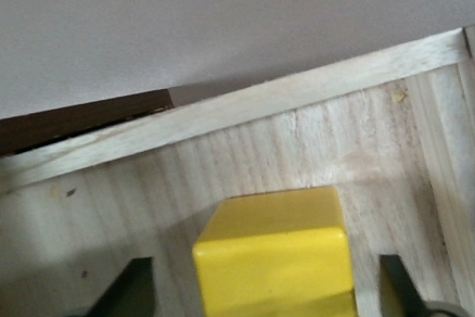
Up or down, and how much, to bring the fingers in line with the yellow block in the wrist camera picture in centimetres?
Up 1.6 cm.
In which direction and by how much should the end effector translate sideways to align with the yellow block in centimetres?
Right 0.4 cm.
